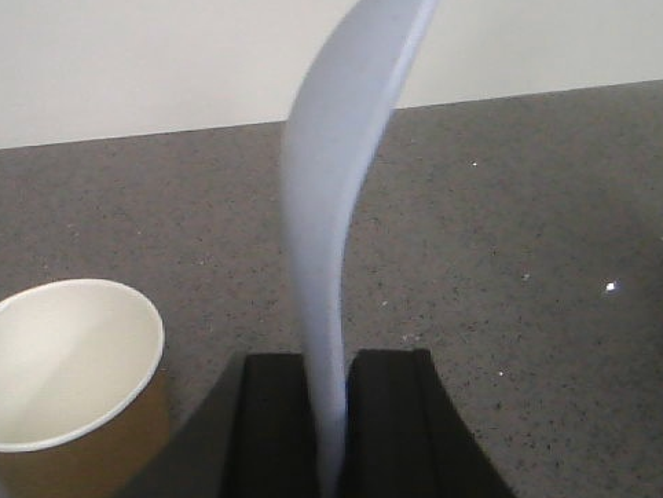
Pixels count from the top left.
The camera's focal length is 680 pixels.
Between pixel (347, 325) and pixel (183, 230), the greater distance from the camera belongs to pixel (183, 230).
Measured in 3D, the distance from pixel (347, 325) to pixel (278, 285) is 65 millimetres.
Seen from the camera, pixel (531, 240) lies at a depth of 535 millimetres.
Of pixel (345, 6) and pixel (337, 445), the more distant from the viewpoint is pixel (345, 6).
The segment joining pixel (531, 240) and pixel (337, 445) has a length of 468 millimetres.
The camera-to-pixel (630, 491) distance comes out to 371 millimetres.
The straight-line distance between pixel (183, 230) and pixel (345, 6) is 258 millimetres.
